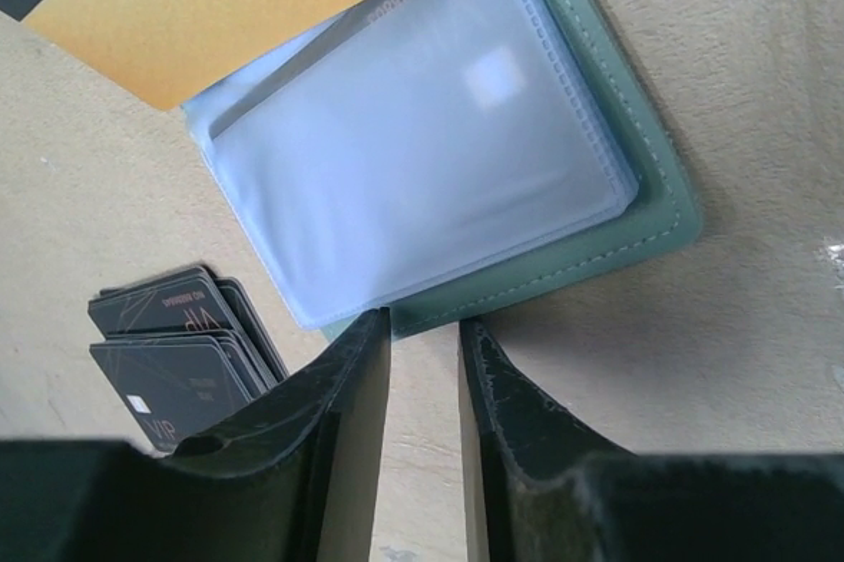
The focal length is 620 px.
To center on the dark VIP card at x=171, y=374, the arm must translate left.
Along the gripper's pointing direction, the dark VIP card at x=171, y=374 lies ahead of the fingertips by 1.0 inches.
